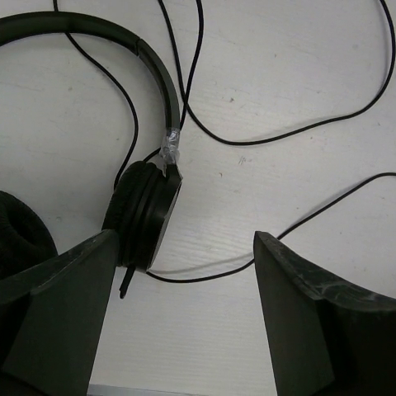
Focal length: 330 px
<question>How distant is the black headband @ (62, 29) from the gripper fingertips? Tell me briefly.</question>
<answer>Distance from the fingertips to the black headband @ (62, 29): 16.7 centimetres.</answer>
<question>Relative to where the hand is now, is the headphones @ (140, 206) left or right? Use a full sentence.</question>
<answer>Relative to my fingers, the headphones @ (140, 206) are on my left.</answer>
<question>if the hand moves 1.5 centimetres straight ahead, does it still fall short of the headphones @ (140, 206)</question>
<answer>Yes.</answer>
